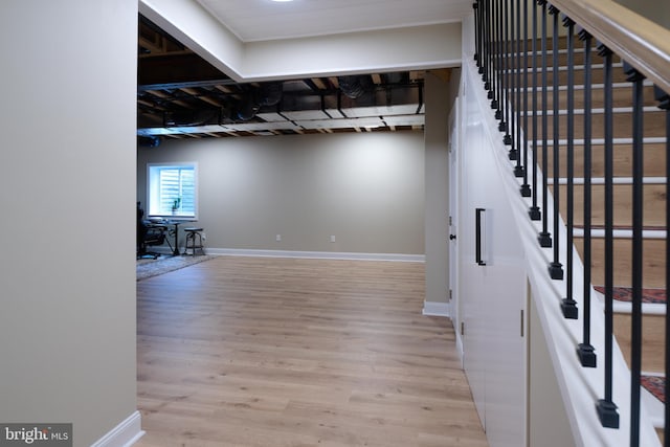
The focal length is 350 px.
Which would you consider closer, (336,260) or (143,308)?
(143,308)

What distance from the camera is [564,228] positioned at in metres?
1.21

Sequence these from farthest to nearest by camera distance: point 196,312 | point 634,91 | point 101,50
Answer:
point 196,312 → point 101,50 → point 634,91

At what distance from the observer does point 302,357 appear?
277 centimetres

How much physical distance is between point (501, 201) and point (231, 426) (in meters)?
1.81

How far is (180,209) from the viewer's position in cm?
839

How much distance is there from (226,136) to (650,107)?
24.7ft

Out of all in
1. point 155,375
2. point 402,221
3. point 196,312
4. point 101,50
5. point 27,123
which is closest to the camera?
point 27,123

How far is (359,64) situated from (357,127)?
373 centimetres

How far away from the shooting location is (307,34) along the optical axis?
2846 mm

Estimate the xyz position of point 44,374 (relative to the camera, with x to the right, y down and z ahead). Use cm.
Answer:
(-115, 60, 138)

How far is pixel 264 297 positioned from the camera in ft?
14.9

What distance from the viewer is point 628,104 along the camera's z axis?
1.86m

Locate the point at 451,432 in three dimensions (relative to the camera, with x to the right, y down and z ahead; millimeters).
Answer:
(620, 1113, 1851)

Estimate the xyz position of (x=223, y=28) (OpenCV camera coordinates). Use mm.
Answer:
(-869, -1517, 2713)

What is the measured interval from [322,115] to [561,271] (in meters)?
4.72

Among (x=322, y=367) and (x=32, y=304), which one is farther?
(x=322, y=367)

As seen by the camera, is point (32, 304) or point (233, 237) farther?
point (233, 237)

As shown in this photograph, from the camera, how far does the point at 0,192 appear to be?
123 centimetres

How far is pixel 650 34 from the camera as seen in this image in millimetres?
561

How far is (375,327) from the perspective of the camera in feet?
11.2

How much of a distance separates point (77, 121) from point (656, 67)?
188 centimetres

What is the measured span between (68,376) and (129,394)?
0.40 meters
